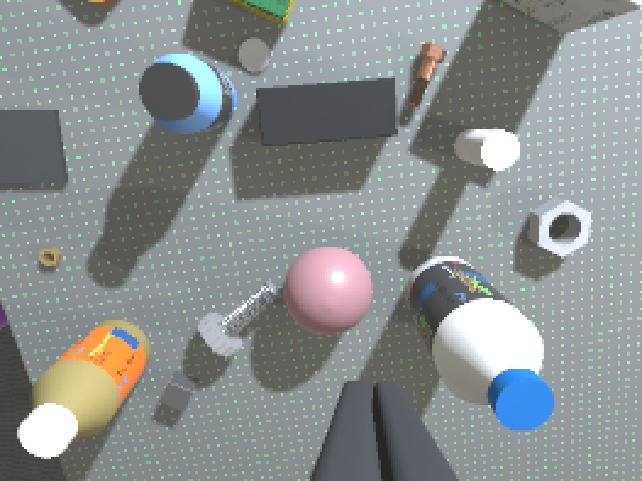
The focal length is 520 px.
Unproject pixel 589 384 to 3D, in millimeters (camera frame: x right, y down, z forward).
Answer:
(238, 129, 443)

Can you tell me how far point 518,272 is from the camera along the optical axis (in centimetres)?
42.0

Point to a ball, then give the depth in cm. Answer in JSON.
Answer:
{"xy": [328, 291], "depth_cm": 35.4}

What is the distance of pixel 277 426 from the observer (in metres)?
0.45

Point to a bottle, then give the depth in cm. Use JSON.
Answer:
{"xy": [479, 343], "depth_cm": 28.3}

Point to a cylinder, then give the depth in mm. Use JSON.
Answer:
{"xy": [486, 147], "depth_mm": 331}

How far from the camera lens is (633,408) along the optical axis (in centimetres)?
44.9

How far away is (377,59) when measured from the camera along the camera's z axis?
0.38 meters

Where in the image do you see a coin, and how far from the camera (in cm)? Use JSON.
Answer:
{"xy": [255, 54], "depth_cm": 38.1}

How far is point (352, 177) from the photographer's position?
40.2 centimetres

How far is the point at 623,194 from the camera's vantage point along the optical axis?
40.7 cm

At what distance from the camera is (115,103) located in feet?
1.28

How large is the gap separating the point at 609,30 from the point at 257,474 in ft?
1.50

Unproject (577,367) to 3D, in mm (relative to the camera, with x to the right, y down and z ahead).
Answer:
(225, 112, 439)

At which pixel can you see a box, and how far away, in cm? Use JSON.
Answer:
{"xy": [328, 111], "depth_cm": 35.7}

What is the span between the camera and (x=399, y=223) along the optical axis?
0.41 metres

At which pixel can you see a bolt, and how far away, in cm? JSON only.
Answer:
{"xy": [225, 328], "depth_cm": 40.1}
